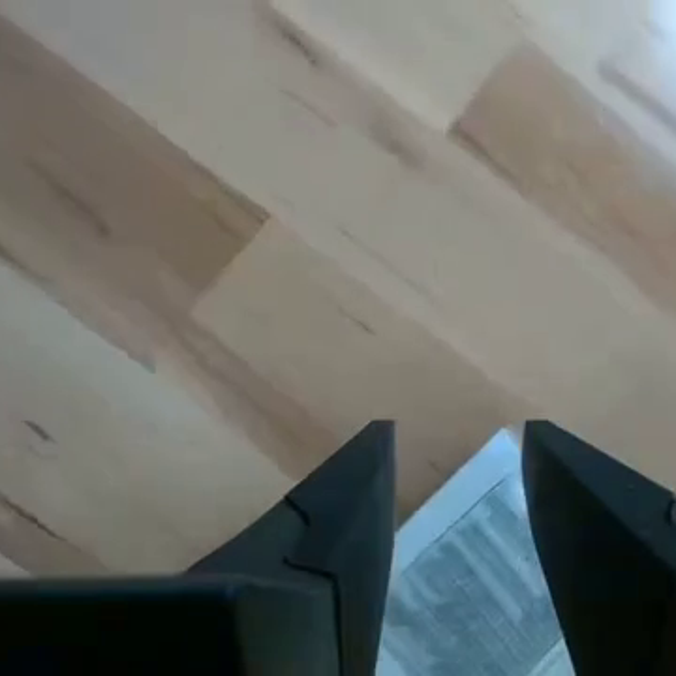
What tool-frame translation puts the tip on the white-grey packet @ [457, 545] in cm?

Left by 0.0 cm, down by 3.4 cm, forward by 1.3 cm

